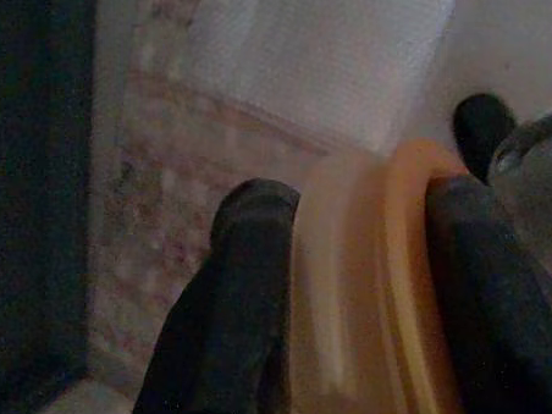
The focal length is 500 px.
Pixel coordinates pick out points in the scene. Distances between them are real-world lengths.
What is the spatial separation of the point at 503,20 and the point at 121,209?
23.25 inches

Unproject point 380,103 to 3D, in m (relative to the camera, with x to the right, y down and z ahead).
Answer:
(0.126, -0.125, 0.584)

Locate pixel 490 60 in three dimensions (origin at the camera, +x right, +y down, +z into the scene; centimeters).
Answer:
(24.0, -16.4, 52.8)

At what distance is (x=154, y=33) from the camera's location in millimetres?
681

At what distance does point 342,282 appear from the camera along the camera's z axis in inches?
2.70

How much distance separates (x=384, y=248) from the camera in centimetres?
7.0

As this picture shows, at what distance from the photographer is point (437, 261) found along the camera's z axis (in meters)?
0.07

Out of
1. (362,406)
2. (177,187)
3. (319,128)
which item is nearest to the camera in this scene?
(362,406)

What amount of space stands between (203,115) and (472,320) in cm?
65.1

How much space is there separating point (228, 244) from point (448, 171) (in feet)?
0.16

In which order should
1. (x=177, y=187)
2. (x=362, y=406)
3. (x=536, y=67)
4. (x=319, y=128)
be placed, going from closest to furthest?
(x=362, y=406) → (x=536, y=67) → (x=319, y=128) → (x=177, y=187)

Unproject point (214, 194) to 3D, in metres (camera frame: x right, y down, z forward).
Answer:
(-0.085, -0.018, 0.711)

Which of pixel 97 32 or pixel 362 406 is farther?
pixel 97 32

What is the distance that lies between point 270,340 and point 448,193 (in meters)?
0.04

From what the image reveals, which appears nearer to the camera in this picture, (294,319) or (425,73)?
(294,319)

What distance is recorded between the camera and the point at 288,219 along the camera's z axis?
0.07m

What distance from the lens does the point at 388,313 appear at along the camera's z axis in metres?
0.07

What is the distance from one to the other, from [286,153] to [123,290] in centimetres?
36.8

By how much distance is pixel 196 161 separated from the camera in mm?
708

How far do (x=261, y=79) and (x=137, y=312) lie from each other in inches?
17.00

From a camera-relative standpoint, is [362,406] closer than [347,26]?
Yes

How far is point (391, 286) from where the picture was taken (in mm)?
66

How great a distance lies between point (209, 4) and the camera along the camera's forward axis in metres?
0.64
